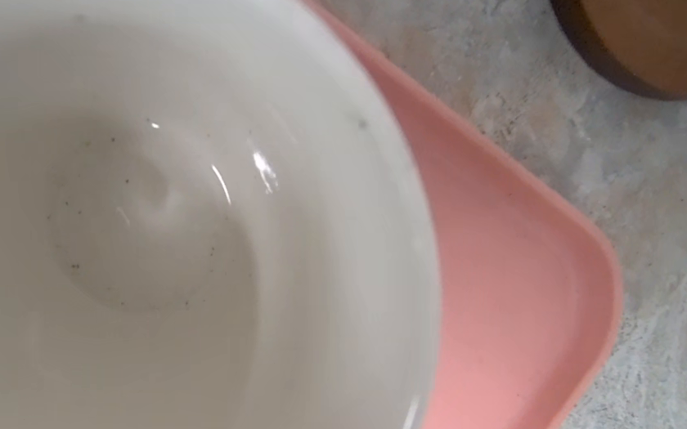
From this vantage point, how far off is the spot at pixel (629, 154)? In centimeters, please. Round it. Roughly 20 centimeters.
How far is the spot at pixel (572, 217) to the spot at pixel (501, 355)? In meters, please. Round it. Roughly 0.05 meters.
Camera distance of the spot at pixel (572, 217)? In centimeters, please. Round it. Roughly 18 centimeters.
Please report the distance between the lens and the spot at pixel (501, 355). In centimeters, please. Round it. Roughly 19 centimeters.
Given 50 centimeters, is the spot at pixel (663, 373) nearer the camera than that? Yes.
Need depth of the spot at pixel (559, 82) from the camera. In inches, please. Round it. Roughly 7 inches.
